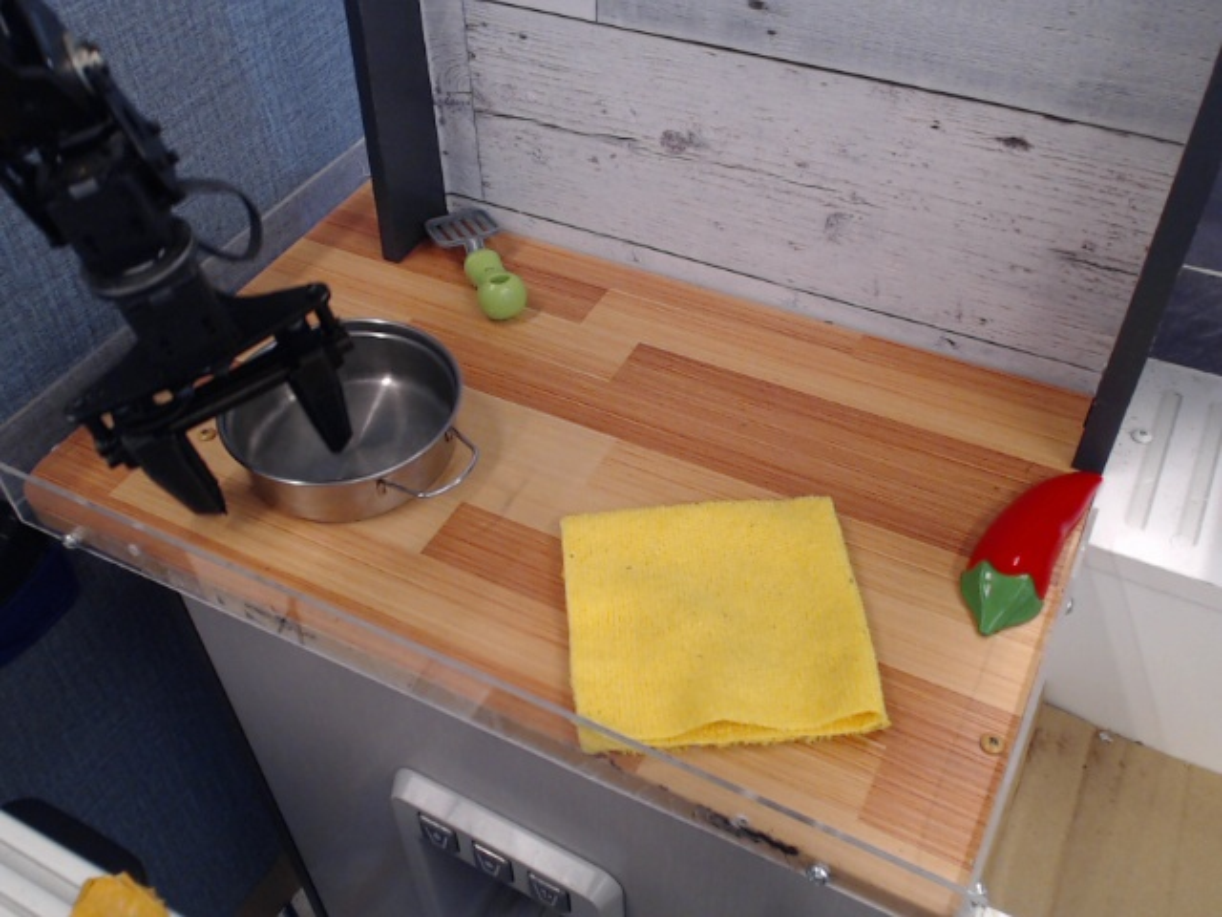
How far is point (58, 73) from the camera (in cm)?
31.5
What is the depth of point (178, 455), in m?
0.433
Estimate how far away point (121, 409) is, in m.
0.430
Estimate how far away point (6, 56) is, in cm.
29.7
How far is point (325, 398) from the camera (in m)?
0.450
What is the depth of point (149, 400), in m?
0.442
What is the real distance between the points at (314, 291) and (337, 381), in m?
0.036
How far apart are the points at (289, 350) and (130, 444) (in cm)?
6.6
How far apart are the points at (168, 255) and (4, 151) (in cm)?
5.8
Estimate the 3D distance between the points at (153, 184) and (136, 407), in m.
0.089
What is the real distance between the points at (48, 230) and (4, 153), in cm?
3.2
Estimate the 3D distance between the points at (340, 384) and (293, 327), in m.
0.028
